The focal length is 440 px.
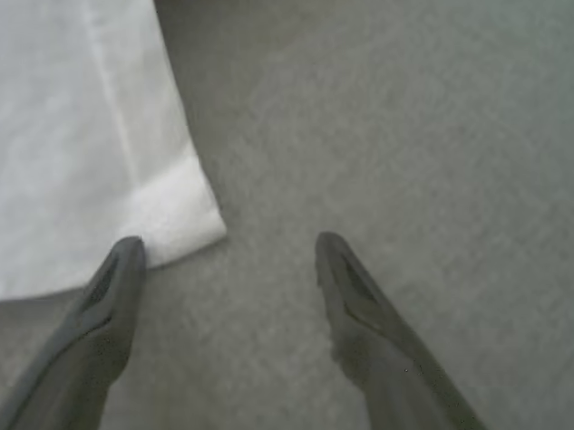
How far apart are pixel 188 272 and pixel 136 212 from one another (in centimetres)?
2.0

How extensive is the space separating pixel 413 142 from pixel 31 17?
10.5cm

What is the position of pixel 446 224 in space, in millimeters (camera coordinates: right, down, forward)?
(41, 2, 120)

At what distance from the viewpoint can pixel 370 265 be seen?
11.1 centimetres

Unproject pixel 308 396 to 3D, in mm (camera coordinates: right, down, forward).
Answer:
(4, 38, 95)

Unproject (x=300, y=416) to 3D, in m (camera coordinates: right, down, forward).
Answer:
(0.003, 0.042, 0.093)

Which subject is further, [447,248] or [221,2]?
[221,2]

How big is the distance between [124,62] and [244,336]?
72 mm

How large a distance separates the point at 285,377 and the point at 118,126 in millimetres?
71

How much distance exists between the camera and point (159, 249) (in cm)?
10.3

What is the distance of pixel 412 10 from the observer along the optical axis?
16.0 centimetres

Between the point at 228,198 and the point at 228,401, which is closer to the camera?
the point at 228,401

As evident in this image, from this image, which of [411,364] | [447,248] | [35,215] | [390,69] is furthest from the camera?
[390,69]

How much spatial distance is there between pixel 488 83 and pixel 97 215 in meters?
0.12

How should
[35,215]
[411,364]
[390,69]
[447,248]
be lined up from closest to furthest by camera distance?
[411,364]
[35,215]
[447,248]
[390,69]

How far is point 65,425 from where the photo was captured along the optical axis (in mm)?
60

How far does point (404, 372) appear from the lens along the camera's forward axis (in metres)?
0.07

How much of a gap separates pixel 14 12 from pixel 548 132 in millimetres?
150

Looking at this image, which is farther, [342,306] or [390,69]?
[390,69]

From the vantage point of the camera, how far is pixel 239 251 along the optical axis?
10.8 centimetres

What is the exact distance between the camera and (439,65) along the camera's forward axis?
0.15 metres

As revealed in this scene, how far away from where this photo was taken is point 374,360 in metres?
0.08

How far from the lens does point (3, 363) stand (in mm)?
87
